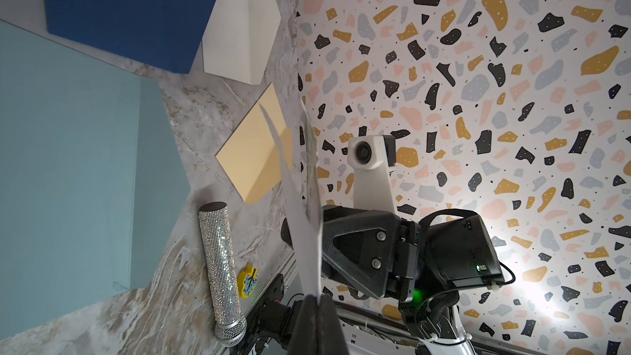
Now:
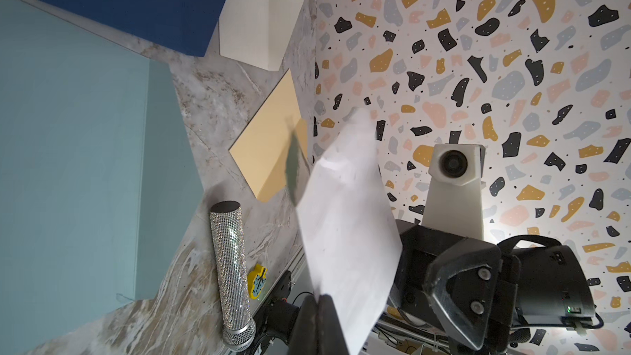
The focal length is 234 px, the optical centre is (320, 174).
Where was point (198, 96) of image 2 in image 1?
[185, 107]
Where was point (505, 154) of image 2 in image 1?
[479, 151]
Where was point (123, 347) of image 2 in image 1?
[119, 333]
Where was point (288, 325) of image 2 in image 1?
[281, 324]
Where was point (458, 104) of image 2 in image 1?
[432, 107]
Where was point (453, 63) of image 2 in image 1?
[423, 70]
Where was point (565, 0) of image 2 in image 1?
[516, 10]
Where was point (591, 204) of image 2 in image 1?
[562, 194]
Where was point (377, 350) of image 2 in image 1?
[365, 342]
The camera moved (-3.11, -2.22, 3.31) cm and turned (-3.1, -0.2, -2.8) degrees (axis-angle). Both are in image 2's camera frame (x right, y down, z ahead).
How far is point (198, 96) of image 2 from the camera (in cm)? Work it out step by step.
Same point in image 1: (185, 107)
Lens distortion: small
Without the rotation = (185, 107) rotated by (3.1, 0.2, 2.8) degrees = (187, 87)
Shift in x = 187 - 198 = -11 px
Pixels from centre = 187 - 320 = -133 px
Depth = (focal length * move right - pixels from centre * move ahead) / shift = (234 * (-3.11) - (-133) * 3.31) / (-11) = (-727.74 - (-440.23)) / (-11) = -287.51 / (-11) = 26.1 cm
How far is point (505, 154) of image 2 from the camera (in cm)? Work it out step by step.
Same point in image 1: (479, 151)
Lens distortion: small
Without the rotation = (479, 151) rotated by (3.1, 0.2, 2.8) degrees = (482, 146)
Shift in x = 482 - 505 = -23 px
Pixels from centre = 482 - 320 = 162 px
Depth = (focal length * move right - pixels from centre * move ahead) / shift = (234 * (-3.11) - 162 * 3.31) / (-23) = (-727.74 - 536.22) / (-23) = -1263.96 / (-23) = 55.0 cm
